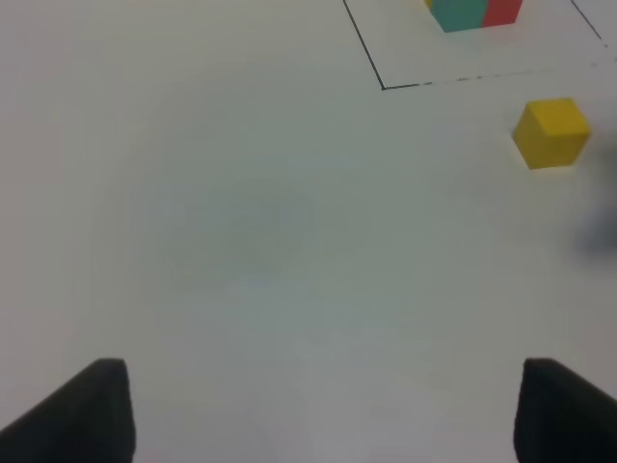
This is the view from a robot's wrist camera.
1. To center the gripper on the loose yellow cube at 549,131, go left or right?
right
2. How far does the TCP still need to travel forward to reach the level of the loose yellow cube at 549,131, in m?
0.350 metres
